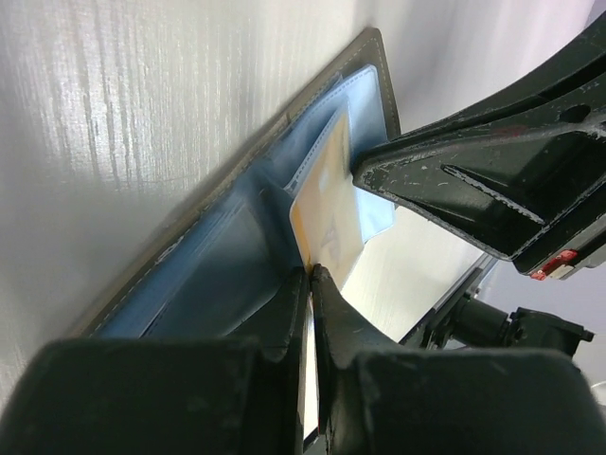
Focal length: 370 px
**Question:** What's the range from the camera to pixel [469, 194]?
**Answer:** 163 millimeters, roughly.

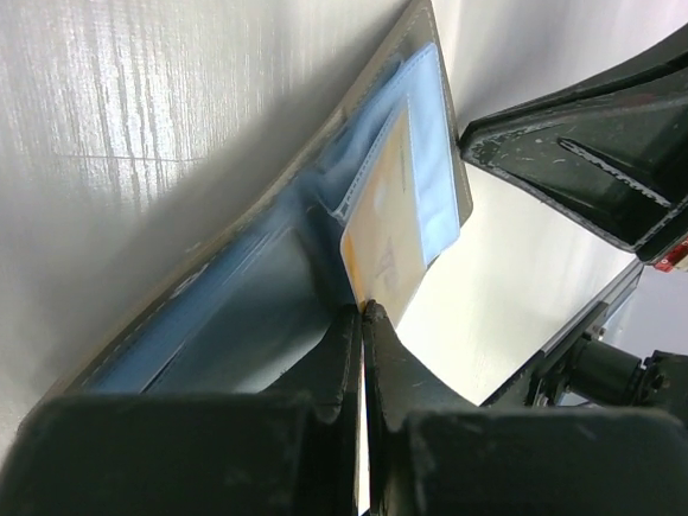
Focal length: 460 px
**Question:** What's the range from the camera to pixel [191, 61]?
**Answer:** 103 millimeters, roughly.

